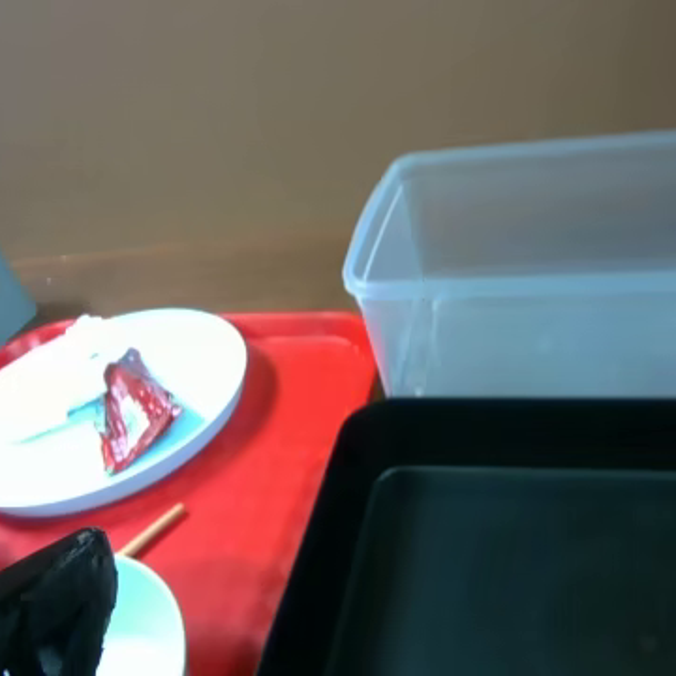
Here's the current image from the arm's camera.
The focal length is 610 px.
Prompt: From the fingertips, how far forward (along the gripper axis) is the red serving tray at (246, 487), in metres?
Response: Approximately 0.188 m.

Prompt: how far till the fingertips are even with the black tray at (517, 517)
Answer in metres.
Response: Approximately 0.152 m.

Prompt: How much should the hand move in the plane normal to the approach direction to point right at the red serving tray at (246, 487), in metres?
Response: It's 0.085 m left and 0.135 m down.

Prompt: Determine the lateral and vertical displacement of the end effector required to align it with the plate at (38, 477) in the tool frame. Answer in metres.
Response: The gripper should go 0.210 m left and 0.145 m down.

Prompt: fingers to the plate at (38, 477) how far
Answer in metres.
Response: I'd put it at 0.329 m.

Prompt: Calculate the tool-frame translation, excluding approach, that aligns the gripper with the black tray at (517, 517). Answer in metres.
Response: Move 0.051 m right and 0.123 m down.

